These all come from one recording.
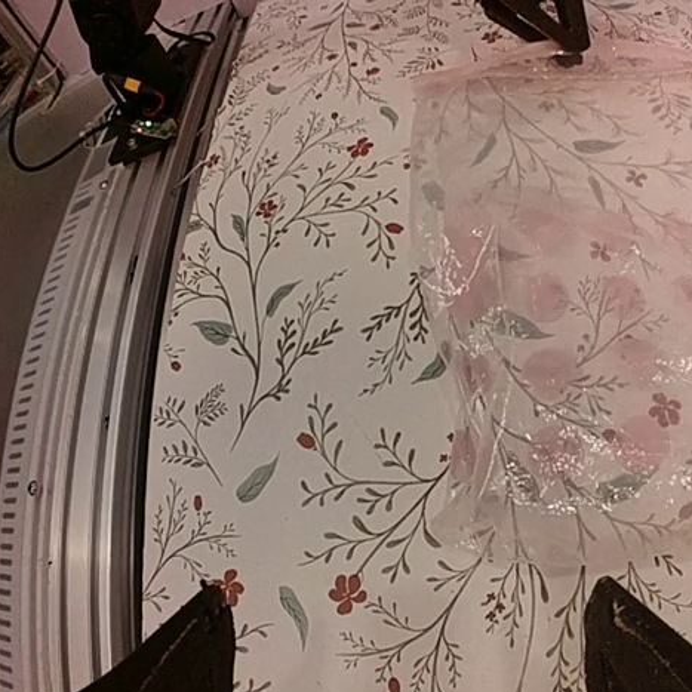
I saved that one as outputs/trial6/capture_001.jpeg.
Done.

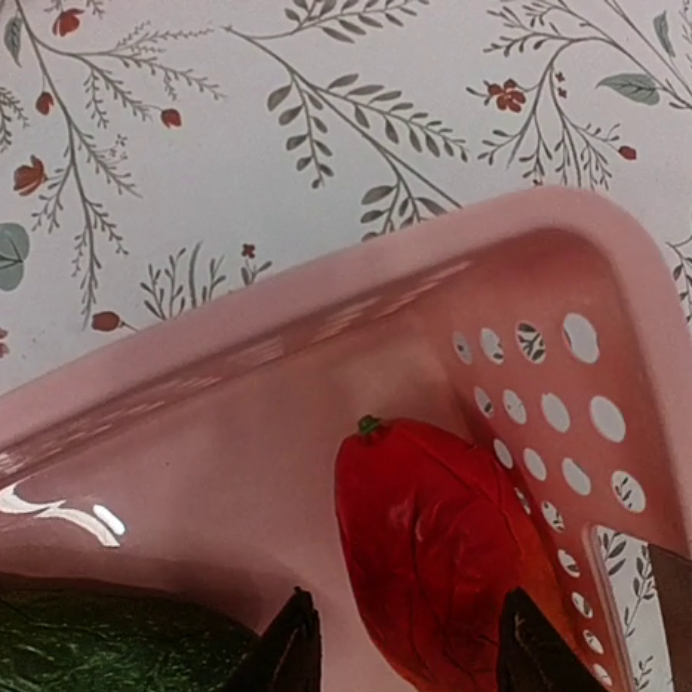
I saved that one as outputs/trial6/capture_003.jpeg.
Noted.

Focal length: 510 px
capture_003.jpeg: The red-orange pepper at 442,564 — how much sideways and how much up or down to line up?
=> Right: 0.7 centimeters, up: 0.4 centimeters
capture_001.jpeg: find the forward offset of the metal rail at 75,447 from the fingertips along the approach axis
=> ~16.6 centimeters
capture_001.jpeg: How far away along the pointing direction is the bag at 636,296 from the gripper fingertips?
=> ~16.6 centimeters
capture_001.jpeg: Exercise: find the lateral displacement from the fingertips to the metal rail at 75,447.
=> Left: 21.4 centimeters
